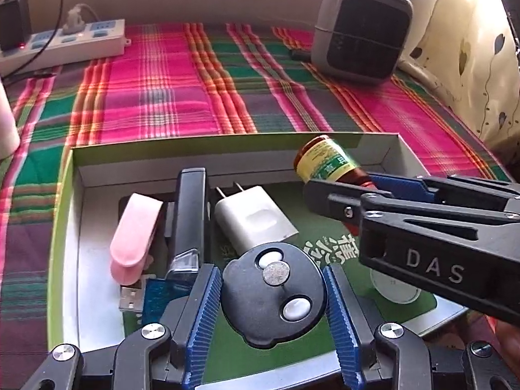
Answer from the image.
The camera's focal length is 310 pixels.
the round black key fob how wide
1.5 inches.
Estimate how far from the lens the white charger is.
6.6 inches.
